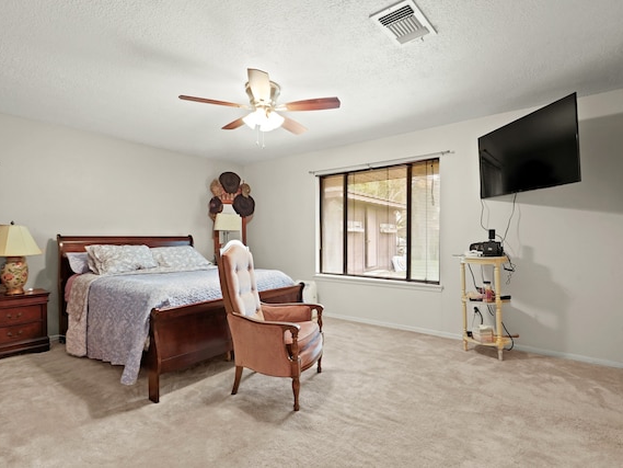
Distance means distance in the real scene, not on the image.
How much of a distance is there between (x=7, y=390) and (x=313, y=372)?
90.3 inches

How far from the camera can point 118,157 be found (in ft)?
14.8

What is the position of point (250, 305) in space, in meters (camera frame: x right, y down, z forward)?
(-0.49, 0.58, 2.75)

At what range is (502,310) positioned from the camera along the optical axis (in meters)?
3.39

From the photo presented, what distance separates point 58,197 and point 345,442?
13.5 feet

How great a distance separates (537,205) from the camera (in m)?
3.22

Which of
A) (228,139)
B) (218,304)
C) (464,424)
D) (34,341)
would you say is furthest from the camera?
(228,139)

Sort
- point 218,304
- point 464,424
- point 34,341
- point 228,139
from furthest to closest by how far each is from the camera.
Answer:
point 228,139, point 34,341, point 218,304, point 464,424

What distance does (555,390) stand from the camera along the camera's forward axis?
243 cm

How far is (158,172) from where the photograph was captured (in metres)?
4.91

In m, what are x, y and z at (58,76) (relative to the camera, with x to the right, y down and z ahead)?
(-2.03, -1.27, 2.81)

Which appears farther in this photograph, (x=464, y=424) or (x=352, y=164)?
(x=352, y=164)

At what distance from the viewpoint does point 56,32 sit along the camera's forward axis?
2231 mm

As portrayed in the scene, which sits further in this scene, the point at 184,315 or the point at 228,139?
the point at 228,139

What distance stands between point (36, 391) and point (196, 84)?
266 centimetres

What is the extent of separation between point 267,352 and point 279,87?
2097mm

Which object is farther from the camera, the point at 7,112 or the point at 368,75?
the point at 7,112

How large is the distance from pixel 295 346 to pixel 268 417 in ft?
1.49

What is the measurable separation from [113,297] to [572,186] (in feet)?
13.9

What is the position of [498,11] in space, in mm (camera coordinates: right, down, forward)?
(1092, -1296, 1915)

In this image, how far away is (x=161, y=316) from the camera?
8.10 feet

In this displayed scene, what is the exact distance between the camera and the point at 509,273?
3.38 meters

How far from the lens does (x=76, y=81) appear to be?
9.52 ft
